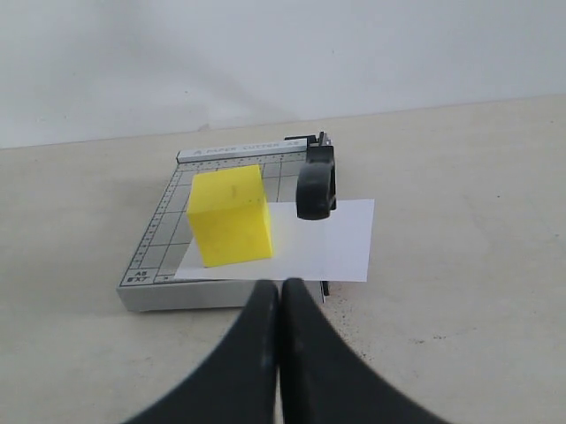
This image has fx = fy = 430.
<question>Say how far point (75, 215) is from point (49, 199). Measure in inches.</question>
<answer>2.8 in</answer>
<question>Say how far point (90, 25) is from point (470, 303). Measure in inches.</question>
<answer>22.8 in</answer>
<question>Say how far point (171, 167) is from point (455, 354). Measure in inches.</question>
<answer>17.0 in</answer>
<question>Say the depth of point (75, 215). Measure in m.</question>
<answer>0.550 m</answer>
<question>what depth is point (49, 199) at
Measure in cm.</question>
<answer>59.2 cm</answer>
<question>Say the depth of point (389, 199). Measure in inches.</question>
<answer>18.8 in</answer>
